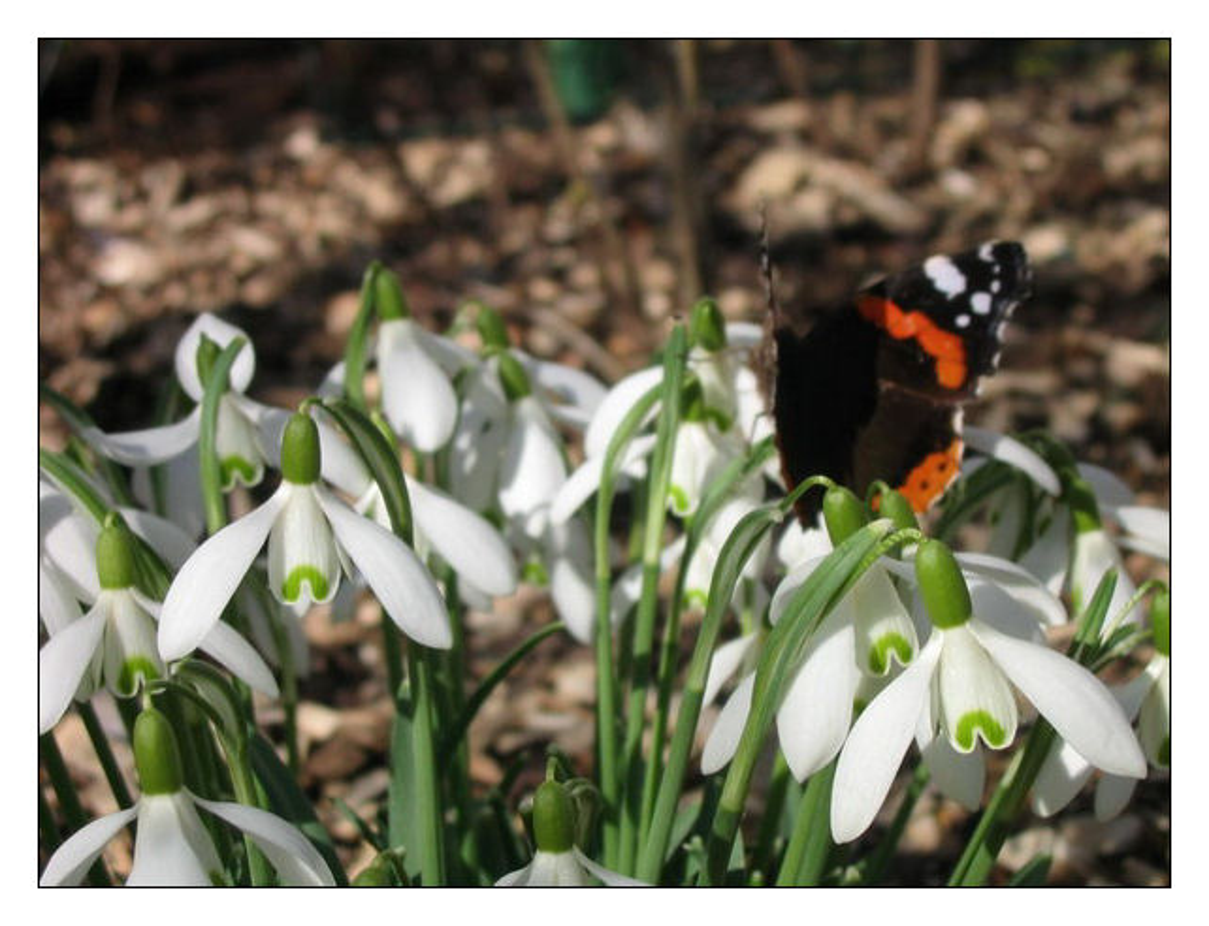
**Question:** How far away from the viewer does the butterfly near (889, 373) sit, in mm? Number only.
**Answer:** 279

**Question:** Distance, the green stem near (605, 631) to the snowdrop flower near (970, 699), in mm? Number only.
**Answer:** 57

